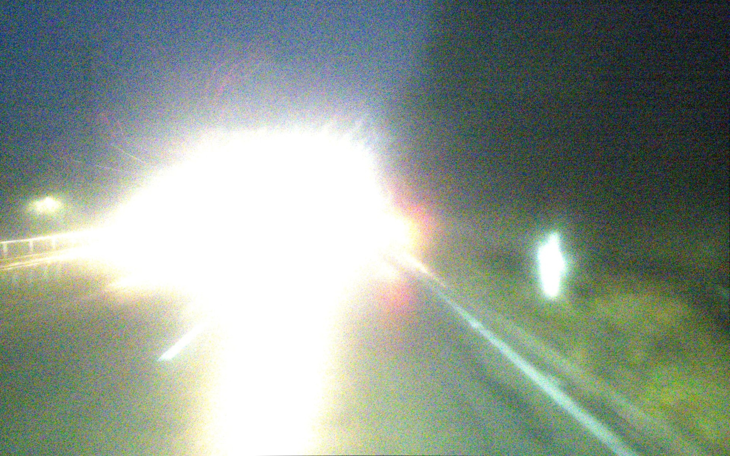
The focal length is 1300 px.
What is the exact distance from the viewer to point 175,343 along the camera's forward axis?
13667 millimetres

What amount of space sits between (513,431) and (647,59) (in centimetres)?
2078

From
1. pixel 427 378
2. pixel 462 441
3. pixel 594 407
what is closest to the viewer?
pixel 462 441

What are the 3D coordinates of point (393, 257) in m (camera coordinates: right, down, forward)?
(0.70, 0.77, 29.72)

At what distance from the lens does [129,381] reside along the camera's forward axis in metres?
11.0

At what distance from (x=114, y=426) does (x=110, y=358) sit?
4135 millimetres

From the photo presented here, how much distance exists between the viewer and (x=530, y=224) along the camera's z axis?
650 inches

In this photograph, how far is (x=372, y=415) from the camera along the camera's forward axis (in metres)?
9.47

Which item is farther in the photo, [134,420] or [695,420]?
[134,420]

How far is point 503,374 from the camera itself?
11.7 meters

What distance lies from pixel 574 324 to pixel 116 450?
263 inches

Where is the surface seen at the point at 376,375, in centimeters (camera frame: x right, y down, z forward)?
(12, 130, 1125)

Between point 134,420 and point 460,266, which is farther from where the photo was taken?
point 460,266

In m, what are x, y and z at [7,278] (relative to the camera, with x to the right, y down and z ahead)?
(-6.97, 1.08, 25.59)

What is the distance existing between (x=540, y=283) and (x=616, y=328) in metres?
3.81

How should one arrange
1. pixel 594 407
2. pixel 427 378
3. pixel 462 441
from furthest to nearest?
pixel 427 378, pixel 594 407, pixel 462 441

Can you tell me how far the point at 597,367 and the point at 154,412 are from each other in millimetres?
3806

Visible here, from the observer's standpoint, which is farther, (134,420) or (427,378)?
(427,378)

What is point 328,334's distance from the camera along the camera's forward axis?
14.9 meters

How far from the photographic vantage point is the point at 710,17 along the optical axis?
2716 centimetres

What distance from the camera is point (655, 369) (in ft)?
33.4

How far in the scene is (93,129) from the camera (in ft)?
139

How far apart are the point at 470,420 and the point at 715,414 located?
1.84m
